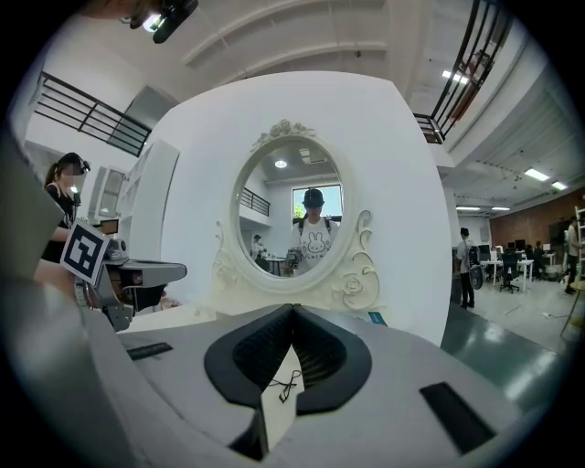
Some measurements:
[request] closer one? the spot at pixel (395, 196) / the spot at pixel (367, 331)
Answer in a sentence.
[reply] That would be the spot at pixel (367, 331).
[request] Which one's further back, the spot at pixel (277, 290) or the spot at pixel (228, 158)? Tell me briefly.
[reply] the spot at pixel (228, 158)
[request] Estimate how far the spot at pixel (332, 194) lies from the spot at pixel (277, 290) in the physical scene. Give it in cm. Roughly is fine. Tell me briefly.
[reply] Straight line: 39 cm.
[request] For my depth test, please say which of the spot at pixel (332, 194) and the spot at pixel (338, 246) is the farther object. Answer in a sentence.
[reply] The spot at pixel (332, 194) is deeper.
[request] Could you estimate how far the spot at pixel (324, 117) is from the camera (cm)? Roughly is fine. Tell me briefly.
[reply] 50 cm or so.
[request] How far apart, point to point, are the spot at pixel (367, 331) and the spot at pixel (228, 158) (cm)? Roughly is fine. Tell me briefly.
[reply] Estimated: 82 cm.
